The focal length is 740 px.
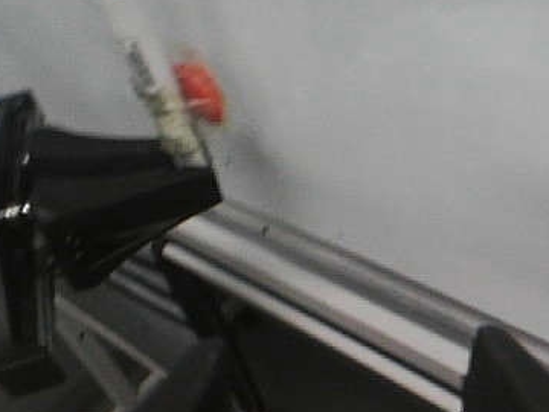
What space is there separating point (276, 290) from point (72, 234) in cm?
18.2

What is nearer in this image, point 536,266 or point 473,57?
point 473,57

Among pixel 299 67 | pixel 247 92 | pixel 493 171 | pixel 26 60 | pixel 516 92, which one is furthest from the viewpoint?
pixel 26 60

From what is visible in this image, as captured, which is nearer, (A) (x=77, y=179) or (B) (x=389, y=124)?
(B) (x=389, y=124)

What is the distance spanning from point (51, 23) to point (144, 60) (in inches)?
6.46

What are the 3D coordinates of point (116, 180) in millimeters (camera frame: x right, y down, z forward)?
(-64, -10, 315)

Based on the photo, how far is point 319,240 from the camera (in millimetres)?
388

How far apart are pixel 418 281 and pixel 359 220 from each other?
0.130ft

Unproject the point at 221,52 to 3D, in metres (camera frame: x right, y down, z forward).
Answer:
(-0.023, -0.067, 0.326)

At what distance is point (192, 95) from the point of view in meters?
0.31

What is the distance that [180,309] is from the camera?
654mm

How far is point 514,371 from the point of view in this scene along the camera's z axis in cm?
9.4

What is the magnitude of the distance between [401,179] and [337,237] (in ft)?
0.26

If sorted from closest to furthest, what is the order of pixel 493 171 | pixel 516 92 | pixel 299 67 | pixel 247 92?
1. pixel 516 92
2. pixel 493 171
3. pixel 299 67
4. pixel 247 92

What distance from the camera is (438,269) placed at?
0.32 metres

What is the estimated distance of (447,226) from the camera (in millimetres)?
297

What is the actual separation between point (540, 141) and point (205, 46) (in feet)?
0.53

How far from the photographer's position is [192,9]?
320 mm

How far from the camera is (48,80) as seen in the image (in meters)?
0.49

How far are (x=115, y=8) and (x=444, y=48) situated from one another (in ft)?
0.40

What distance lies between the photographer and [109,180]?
0.32 metres

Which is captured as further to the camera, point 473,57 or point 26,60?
point 26,60

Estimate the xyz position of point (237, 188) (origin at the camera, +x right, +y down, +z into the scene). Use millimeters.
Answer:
(-20, -10, 411)
